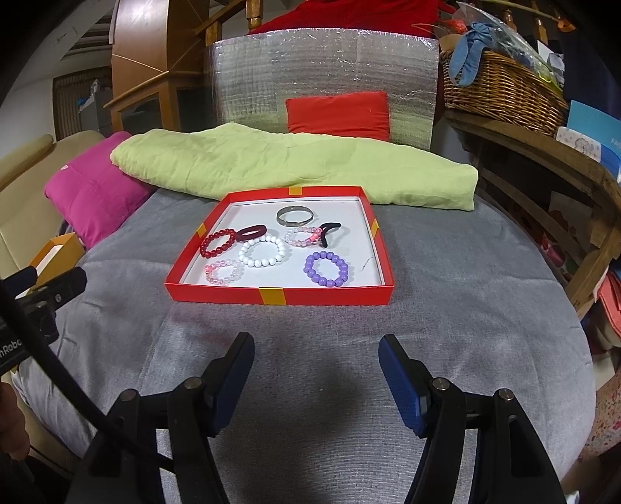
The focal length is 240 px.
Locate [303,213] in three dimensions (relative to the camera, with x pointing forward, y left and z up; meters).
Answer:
(0.411, 0.019, 0.106)

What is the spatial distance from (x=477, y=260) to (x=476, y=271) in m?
0.035

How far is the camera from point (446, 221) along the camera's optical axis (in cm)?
41.4

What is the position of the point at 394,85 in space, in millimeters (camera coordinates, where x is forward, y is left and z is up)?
(706, -322, 764)

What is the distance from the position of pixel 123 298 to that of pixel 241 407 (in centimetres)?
25.1

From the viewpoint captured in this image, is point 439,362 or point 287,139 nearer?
point 439,362

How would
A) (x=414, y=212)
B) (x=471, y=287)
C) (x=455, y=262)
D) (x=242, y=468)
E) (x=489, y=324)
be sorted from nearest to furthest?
(x=242, y=468), (x=489, y=324), (x=471, y=287), (x=455, y=262), (x=414, y=212)

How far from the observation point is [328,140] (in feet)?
1.679

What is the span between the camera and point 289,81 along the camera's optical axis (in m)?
0.759

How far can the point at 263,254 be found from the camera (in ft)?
1.060

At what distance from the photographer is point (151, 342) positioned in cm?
21.8

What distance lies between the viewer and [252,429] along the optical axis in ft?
0.525

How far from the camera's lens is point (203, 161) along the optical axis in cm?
44.1

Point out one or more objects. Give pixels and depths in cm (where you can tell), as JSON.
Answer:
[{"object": "green folded blanket", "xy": [295, 166], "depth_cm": 45.6}, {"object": "silver bangle", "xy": [295, 216]}, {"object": "orange box", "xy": [58, 248]}, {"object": "shallow red tray", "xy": [233, 294], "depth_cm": 24.9}]

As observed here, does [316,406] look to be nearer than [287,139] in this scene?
Yes

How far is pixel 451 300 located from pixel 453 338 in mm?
61

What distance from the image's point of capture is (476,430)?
14.3 cm

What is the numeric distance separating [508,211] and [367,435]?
3.431ft
